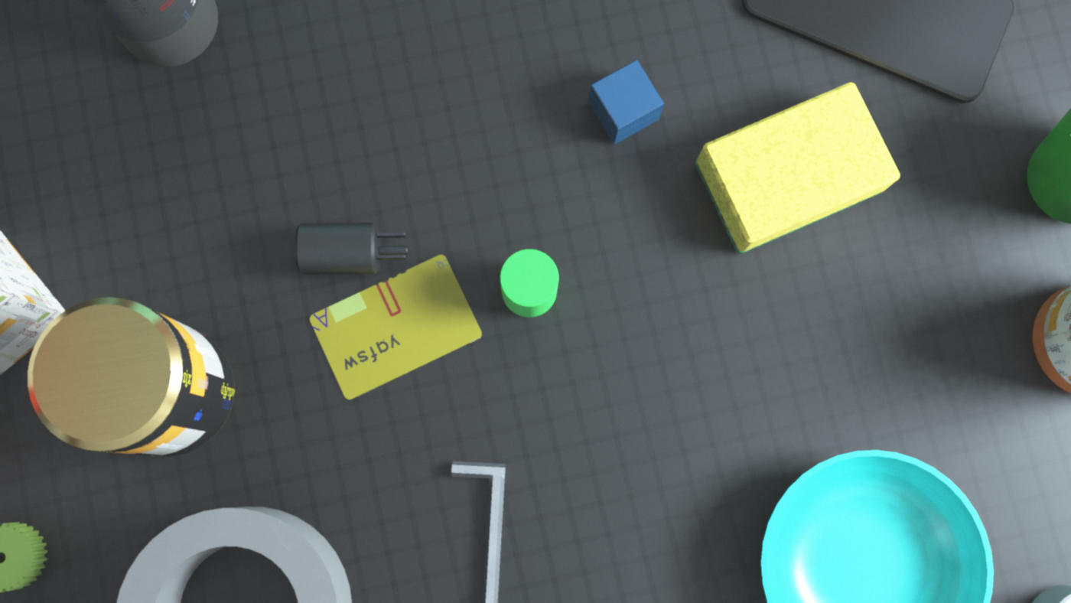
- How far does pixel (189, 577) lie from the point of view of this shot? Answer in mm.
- I'd estimate 651mm.
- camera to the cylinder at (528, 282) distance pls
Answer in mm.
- Approximately 638mm.
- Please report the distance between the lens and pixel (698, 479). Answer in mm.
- 662mm from the camera.
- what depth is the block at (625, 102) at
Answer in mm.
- Its depth is about 665mm.
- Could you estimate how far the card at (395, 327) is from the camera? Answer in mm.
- 674mm.
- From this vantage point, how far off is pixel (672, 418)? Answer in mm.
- 668mm or so.
